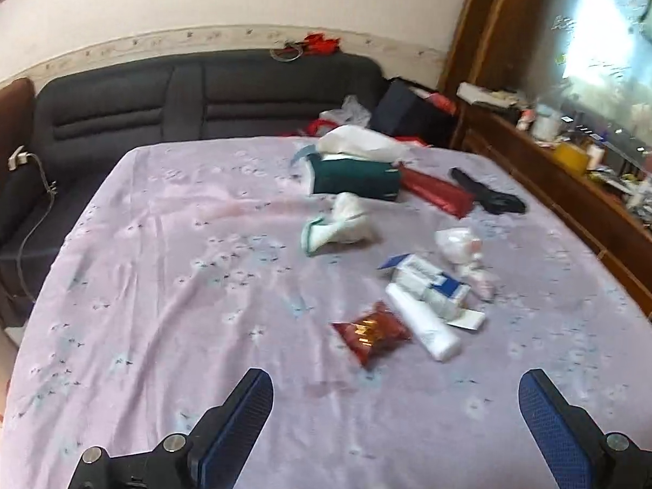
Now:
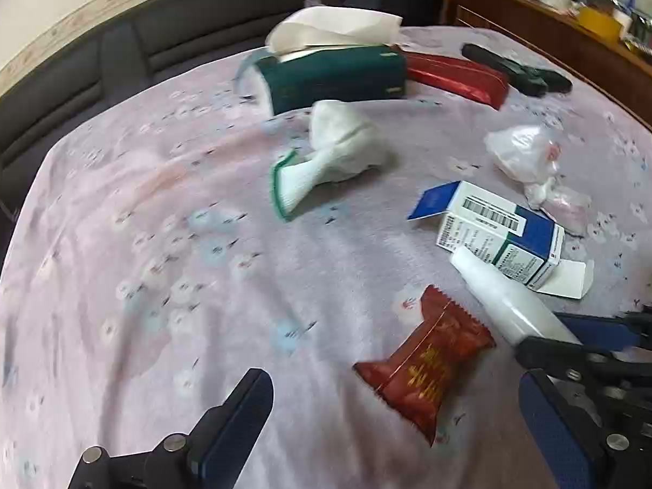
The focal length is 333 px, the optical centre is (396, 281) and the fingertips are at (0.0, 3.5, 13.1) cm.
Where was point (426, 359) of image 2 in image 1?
[369, 323]
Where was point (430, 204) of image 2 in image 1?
[391, 263]
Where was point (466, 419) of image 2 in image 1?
[385, 371]
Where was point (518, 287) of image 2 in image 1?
[433, 316]
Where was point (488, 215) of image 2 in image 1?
[420, 272]
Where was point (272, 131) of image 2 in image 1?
[310, 203]
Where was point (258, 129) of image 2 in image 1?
[301, 199]
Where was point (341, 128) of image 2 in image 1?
[351, 211]
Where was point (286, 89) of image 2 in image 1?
[322, 178]
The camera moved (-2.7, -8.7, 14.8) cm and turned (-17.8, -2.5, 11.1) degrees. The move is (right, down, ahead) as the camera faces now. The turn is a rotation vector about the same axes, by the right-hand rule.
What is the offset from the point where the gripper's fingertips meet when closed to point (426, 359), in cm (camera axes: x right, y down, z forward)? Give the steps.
Match in image 1: (369, 323)
Lens distortion: small
Without the rotation = (369, 323) rotated by (17.8, 2.5, -11.1) degrees = (382, 222)
Disparity in y = 222 - 359 = -137 px
Pixels from centre = 222 - 281 = -59 px
Depth = (focal length * move down - pixels from centre * move ahead) / disparity = (333 * (-8.7) - (-59) * 14.8) / (-137) = (-2897.1 - (-873.2)) / (-137) = -2023.9 / (-137) = 14.8 cm
Right of the camera = (x - centre x) * depth / focal length = (426 - 396) * 14.8 / 333 = 1.3 cm
Down from the camera = (y - centre y) * depth / focal length = (359 - 281) * 14.8 / 333 = 3.5 cm
Offset = (right, down, depth) - fingertips = (1.3, 3.5, 14.8) - (0.0, 3.5, 13.1) = (1.3, 0.0, 1.7) cm
Between the fingers? no
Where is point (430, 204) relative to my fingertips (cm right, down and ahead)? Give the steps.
Match in image 1: (391, 263)
Lens distortion: small
Without the rotation = (391, 263) rotated by (17.8, 2.5, -11.1) degrees = (392, 155)
Disparity in y = 155 - 204 = -49 px
Pixels from centre = 155 - 281 = -126 px
Depth = (focal length * move down - pixels from centre * move ahead) / disparity = (333 * (-8.7) - (-126) * 14.8) / (-49) = (-2897.1 - (-1864.8)) / (-49) = -1032.3 / (-49) = 21.1 cm
Right of the camera = (x - centre x) * depth / focal length = (430 - 396) * 21.1 / 333 = 2.2 cm
Down from the camera = (y - centre y) * depth / focal length = (204 - 281) * 21.1 / 333 = -4.9 cm
Offset = (right, down, depth) - fingertips = (2.2, -4.9, 21.1) - (0.0, 3.5, 13.1) = (2.2, -8.4, 8.0) cm
Between the fingers? no
